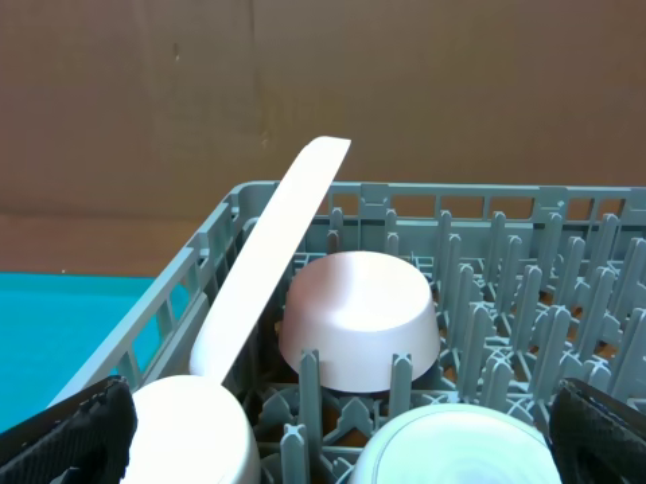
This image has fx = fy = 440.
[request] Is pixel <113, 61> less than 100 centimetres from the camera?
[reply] yes
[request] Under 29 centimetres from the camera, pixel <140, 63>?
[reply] no
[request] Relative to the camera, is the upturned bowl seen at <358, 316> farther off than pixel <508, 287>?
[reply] no
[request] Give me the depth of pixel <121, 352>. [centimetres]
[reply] 24.7
